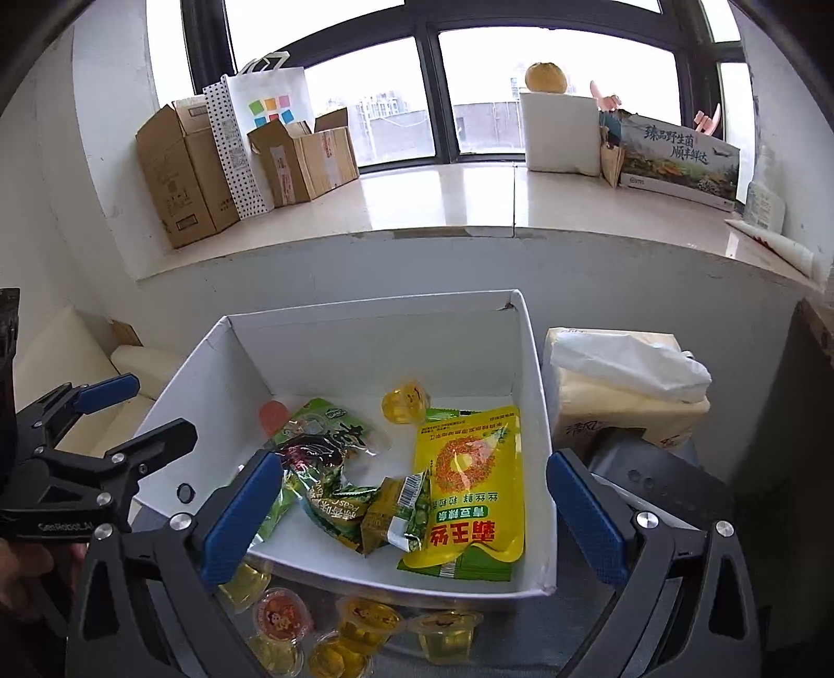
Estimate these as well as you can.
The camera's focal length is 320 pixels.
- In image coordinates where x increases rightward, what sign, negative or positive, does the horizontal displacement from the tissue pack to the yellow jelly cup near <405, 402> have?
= negative
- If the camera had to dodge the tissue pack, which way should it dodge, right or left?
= left
